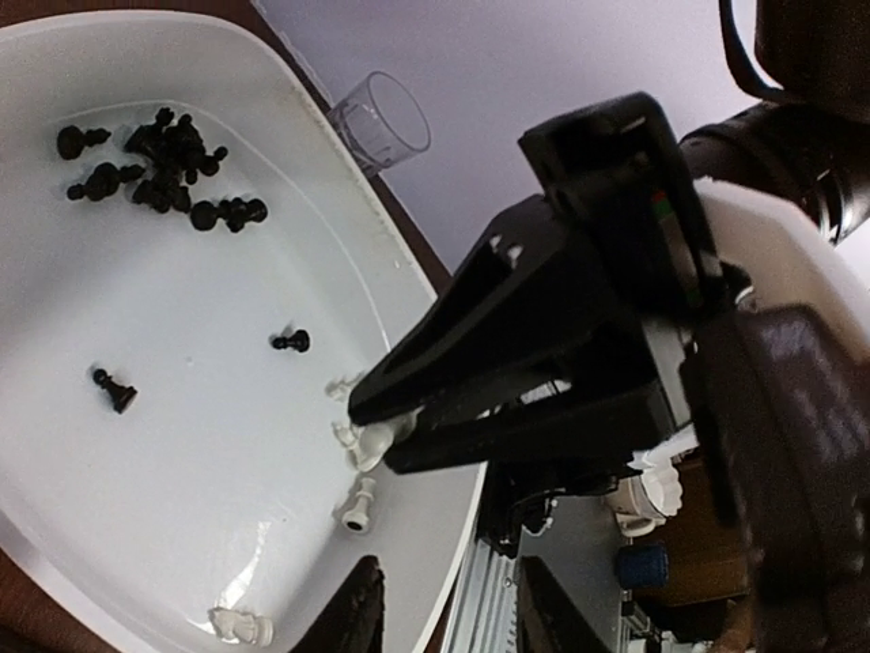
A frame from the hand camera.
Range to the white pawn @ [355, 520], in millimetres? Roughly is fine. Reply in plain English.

I'd say 279 mm.

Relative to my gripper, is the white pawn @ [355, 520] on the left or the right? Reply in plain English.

My answer: left.

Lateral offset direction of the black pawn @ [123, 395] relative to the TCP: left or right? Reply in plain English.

Left.

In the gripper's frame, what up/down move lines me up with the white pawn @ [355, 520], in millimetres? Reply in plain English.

Shift 135 mm down.

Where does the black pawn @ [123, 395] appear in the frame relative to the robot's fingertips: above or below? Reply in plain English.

The black pawn @ [123, 395] appears above the robot's fingertips in the frame.

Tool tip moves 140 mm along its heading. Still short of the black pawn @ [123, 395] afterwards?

nope

